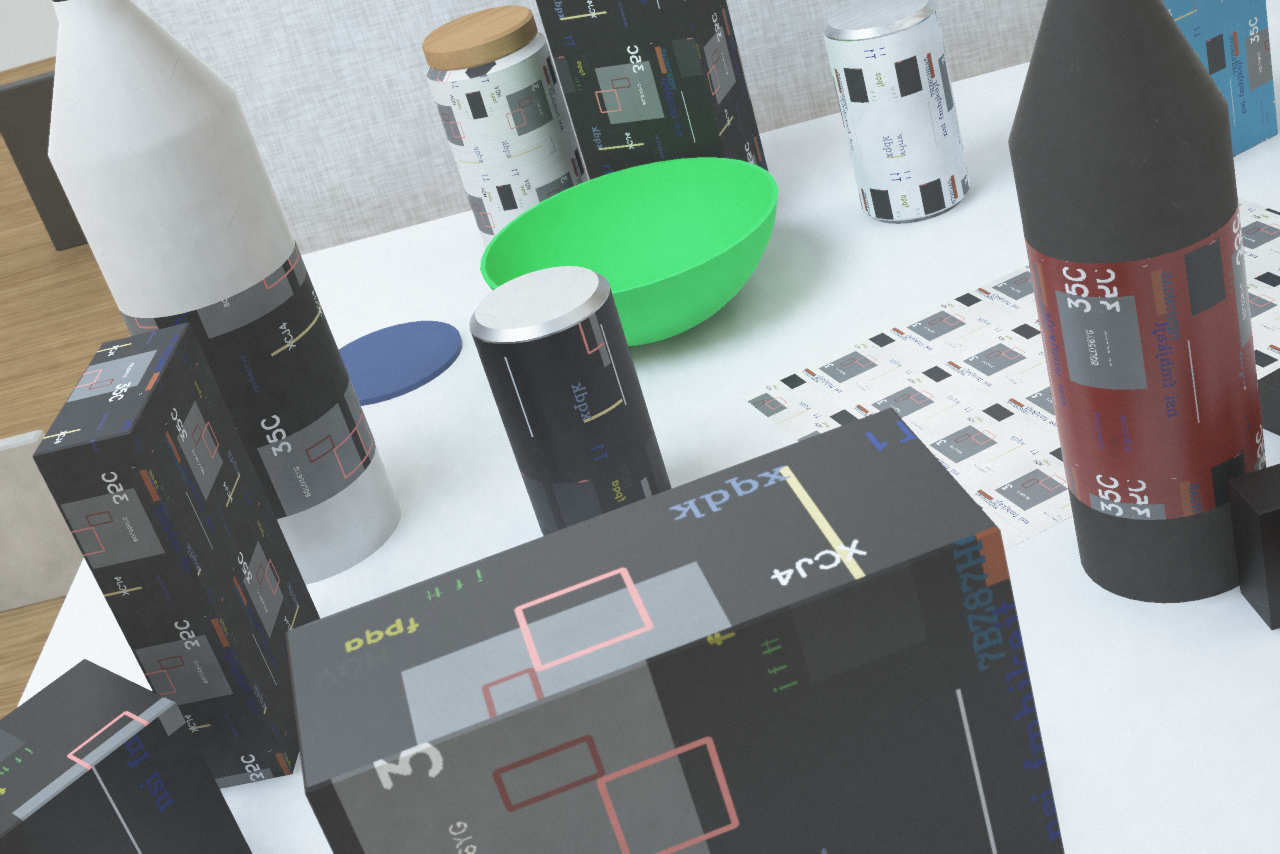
At what distance from the camera does pixel (886, 680) appear? Answer in a sentence.
The estimated depth of pixel (886, 680) from the camera is 15.3 inches.
How far is the box at (183, 545) from where the picture was taken? Answer in a sentence.
The box at (183, 545) lies at roughly 26.6 inches from the camera.
Looking at this photo, what's the depth of the can at (568, 395)? Answer in a sentence.
Along the camera's viewing axis, the can at (568, 395) is 30.4 inches out.
Let me know the depth of the coaster at (400, 359). Answer in a sentence.
In this image, the depth of the coaster at (400, 359) is roughly 41.5 inches.
Quick check: how far is the box at (183, 545) from the coaster at (400, 359)? Answer in a sentence.
The coaster at (400, 359) lies at a distance from the box at (183, 545) of about 15.3 inches.
I want the one farther from the camera, pixel (1209, 394) or the jar at (502, 113). Answer in a sentence.
When pixel (1209, 394) and the jar at (502, 113) are compared by camera distance, the farther is the jar at (502, 113).
what depth is pixel (45, 812) at
Answer in a sentence.
Relative to the camera, pixel (45, 812) sits at a depth of 23.7 inches.
